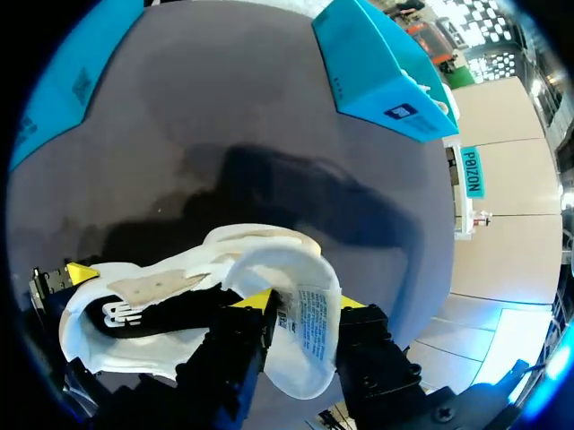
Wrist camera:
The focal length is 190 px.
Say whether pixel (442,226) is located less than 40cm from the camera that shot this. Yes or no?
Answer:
No.
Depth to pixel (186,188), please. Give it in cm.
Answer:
~17.8cm.
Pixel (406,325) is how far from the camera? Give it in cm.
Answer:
~41.5cm.
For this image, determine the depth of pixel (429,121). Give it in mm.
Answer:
~298mm.
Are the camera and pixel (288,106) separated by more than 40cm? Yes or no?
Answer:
No.
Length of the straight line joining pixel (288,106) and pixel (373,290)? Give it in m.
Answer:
~0.351m.
